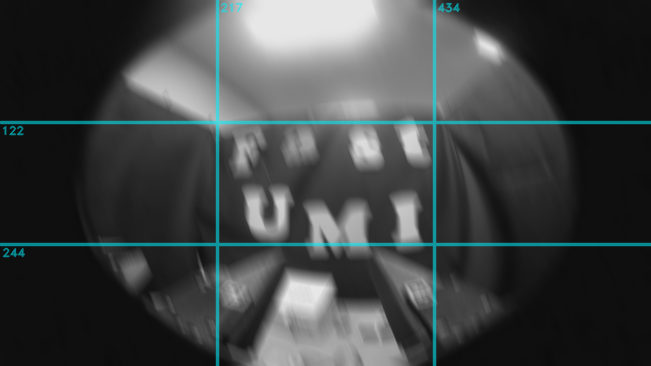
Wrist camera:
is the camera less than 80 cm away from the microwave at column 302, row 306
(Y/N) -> Y
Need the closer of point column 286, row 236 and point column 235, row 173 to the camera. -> Point column 286, row 236
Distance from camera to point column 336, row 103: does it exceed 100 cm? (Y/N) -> Y
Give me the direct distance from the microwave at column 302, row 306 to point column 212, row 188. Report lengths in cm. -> 101.8 cm
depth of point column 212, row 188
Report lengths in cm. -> 94.7 cm
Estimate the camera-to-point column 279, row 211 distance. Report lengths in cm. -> 81.5 cm
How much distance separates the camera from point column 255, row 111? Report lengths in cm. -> 246.5 cm
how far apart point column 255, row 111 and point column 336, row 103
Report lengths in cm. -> 146.4 cm
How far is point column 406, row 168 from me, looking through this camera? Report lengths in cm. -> 76.6 cm
